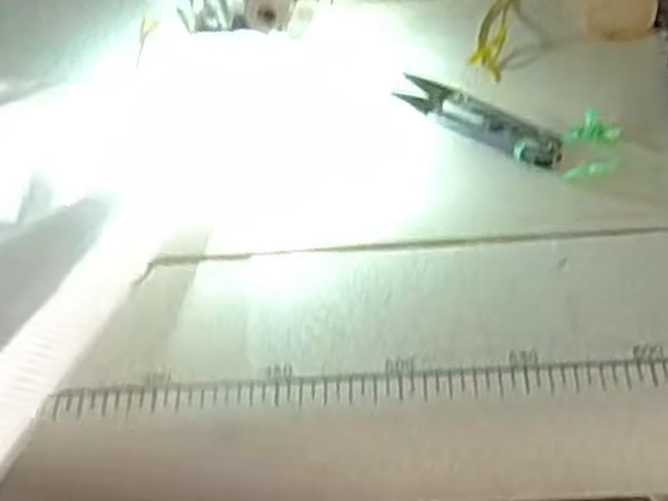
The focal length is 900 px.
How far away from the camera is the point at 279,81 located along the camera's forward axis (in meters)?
0.46

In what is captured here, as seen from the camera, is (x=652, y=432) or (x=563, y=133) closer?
(x=652, y=432)

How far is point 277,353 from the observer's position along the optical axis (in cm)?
37.3

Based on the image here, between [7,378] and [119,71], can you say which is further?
[119,71]

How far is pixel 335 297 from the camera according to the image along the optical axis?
1.271ft

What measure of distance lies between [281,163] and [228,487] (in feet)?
0.52

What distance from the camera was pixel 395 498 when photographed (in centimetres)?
34.9

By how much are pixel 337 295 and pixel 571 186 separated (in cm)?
12.0

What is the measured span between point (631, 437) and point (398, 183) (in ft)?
0.52

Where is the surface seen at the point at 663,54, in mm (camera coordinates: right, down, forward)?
(164, -97, 446)

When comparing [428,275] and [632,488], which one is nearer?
[632,488]

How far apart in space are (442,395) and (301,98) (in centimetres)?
17.8

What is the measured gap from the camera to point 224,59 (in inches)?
18.12

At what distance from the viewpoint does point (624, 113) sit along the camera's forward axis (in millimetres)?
427

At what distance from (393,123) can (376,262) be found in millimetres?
83

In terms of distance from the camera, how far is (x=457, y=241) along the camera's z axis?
40.2 cm

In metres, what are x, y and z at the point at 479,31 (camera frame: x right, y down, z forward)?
(0.077, -0.116, 0.480)

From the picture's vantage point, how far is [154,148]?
42.6 cm

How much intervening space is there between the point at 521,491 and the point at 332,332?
99 millimetres

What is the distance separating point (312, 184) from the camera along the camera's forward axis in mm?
430

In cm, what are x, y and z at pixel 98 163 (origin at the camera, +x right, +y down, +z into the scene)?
(-10.5, -3.9, 41.2)

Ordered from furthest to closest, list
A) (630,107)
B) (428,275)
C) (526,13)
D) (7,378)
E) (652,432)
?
(526,13) > (630,107) > (428,275) > (652,432) > (7,378)

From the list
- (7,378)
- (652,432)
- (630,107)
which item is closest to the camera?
(7,378)
